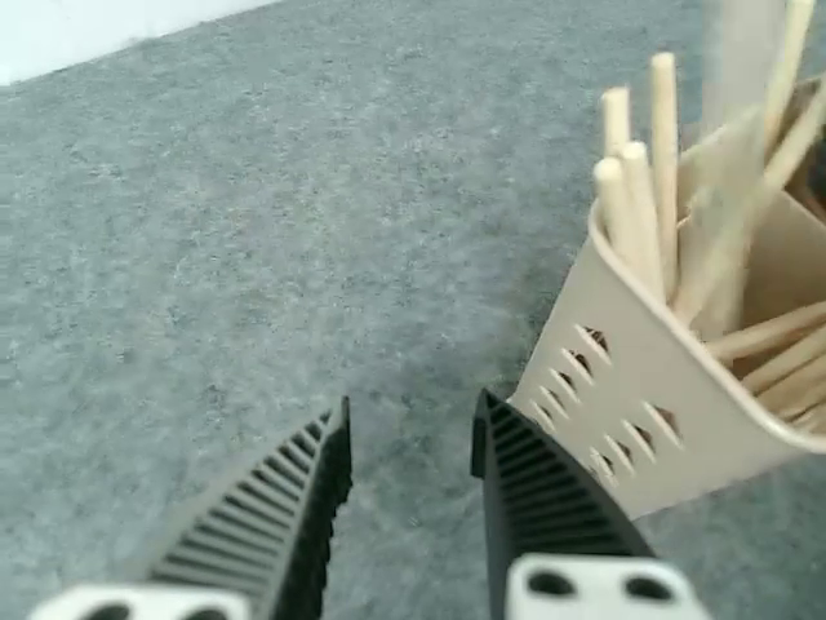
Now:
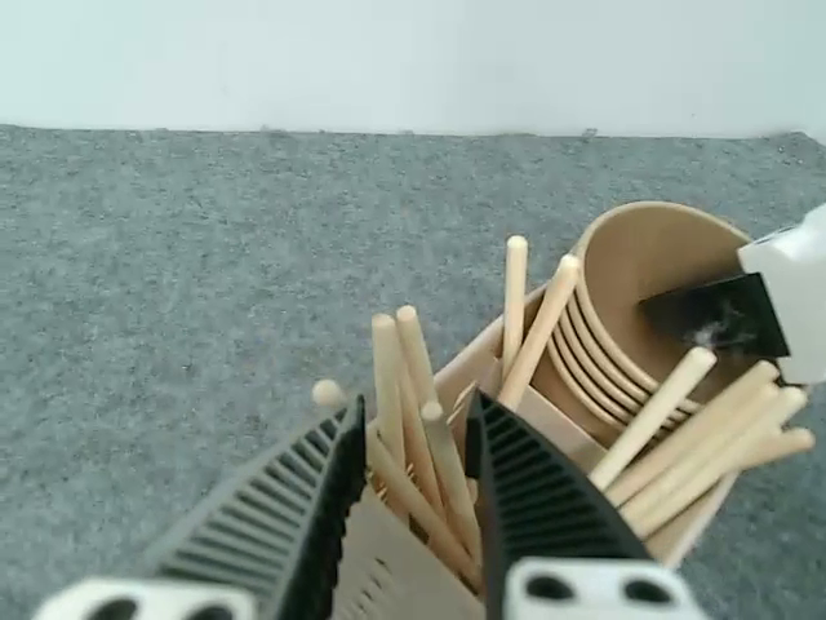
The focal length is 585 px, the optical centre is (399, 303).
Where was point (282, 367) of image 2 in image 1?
[228, 323]
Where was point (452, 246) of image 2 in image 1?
[384, 119]
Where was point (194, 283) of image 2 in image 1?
[105, 257]
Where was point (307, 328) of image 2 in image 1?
[244, 270]
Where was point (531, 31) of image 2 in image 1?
out of view
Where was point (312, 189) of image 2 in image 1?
[207, 101]
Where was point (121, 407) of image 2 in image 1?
[65, 422]
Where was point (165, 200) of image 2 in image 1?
[45, 171]
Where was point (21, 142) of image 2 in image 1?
out of view
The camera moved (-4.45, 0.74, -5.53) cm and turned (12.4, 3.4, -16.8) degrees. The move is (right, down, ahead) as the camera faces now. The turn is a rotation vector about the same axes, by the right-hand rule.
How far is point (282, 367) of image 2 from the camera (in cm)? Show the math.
Match in image 1: (228, 323)
Lens distortion: small
Corrected for the turn = (228, 323) rotated by (-12.4, -3.4, 16.8) degrees = (168, 394)
Parallax in x = 168 - 282 = -114 px
Pixels from centre = 168 - 399 = -231 px
Depth = (focal length · move right - pixels from centre · move ahead) / parallax = (585 · (-4.45) - (-231) · (-5.53)) / (-114) = (-2603.25 - 1277.43) / (-114) = -3880.68 / (-114) = 34.0 cm
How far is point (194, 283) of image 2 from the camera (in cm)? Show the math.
Match in image 1: (105, 257)
Lens distortion: small
Corrected for the turn = (105, 257) rotated by (-12.4, -3.4, 16.8) degrees = (72, 292)
Parallax in x = 72 - 194 = -122 px
Pixels from centre = 72 - 399 = -327 px
Depth = (focal length · move right - pixels from centre · move ahead) / parallax = (585 · (-4.45) - (-327) · (-5.53)) / (-122) = (-2603.25 - 1808.31) / (-122) = -4411.56 / (-122) = 36.2 cm
